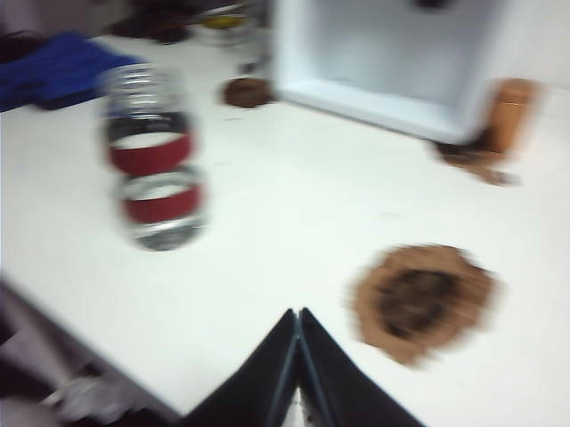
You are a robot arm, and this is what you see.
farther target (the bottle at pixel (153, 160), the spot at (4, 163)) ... the spot at (4, 163)
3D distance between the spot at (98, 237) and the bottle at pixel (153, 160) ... 10.8cm
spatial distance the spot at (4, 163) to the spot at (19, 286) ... 18.7cm
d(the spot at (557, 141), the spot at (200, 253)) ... 39.0cm
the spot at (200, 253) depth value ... 31.3cm
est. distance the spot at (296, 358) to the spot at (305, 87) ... 46.8cm
